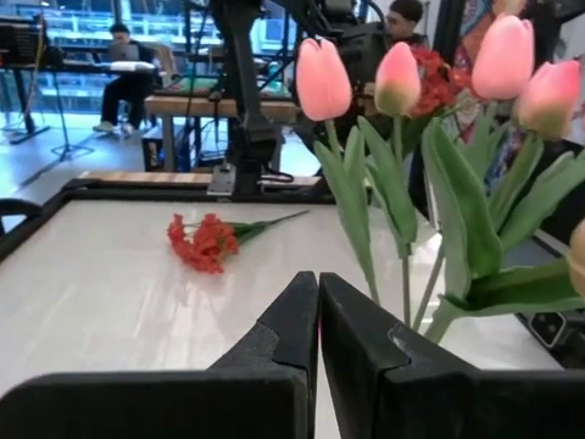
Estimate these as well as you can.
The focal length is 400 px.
how wide the fat pink tulip bud at (323,89) is in mm?
Answer: around 29 mm
What's the camera's distance to the leaf at (546,195) in mm?
Answer: around 249 mm
How long is it, the fat pink tulip bud at (323,89) in mm?
Answer: around 47 mm
